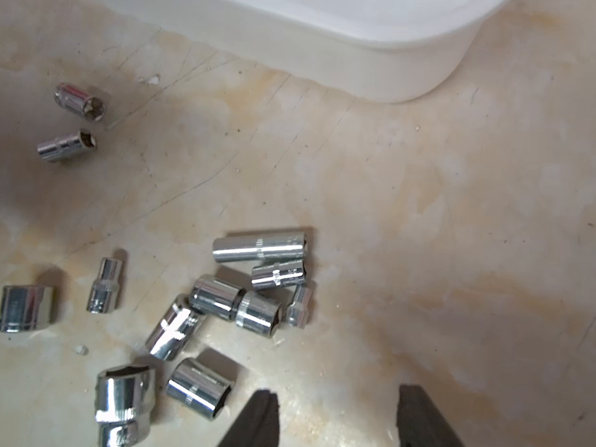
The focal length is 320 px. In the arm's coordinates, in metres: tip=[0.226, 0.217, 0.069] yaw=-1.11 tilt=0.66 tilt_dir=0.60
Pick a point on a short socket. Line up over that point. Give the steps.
Short socket: pixel (103, 292)
Where the gripper would land: (349, 367)
Error right in the picture ≈ -0.126 m
Error up in the picture ≈ 0.032 m
Picture right, in the arm's axes = (cos(yaw), sin(yaw)) = (cos(-1.11), sin(-1.11)) = (0.445, -0.896)
Picture up, in the arm's axes = (-sin(yaw), cos(yaw)) = (0.896, 0.445)
Move = error right · picture right + error up · picture up = -0.126 · (0.445, -0.896) + 0.032 · (0.896, 0.445) = (-0.027, 0.127) m
Target = tip + move = (0.226, 0.217) + (-0.027, 0.127) = (0.199, 0.344) m
Length of the move = √((-0.027)² + 0.127²) = 0.130 m
Lined up already (within 0.02 m)? 0.130 ≥ 0.02, so no
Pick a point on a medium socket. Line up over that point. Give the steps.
Medium socket: pixel (199, 387)
Where the gripper would land: (349, 367)
Error right in the picture ≈ -0.070 m
Error up in the picture ≈ -0.008 m
Picture right, in the arm's axes = (cos(yaw), sin(yaw)) = (cos(-1.11), sin(-1.11)) = (0.445, -0.896)
Picture up, in the arm's axes = (-sin(yaw), cos(yaw)) = (0.896, 0.445)
Move = error right · picture right + error up · picture up = -0.070 · (0.445, -0.896) + (-0.008) · (0.896, 0.445) = (-0.038, 0.059) m
Target = tip + move = (0.226, 0.217) + (-0.038, 0.059) = (0.188, 0.276) m
Length of the move = √((-0.038)² + 0.059²) = 0.070 m
Lined up already (within 0.02 m)? 0.070 ≥ 0.02, so no
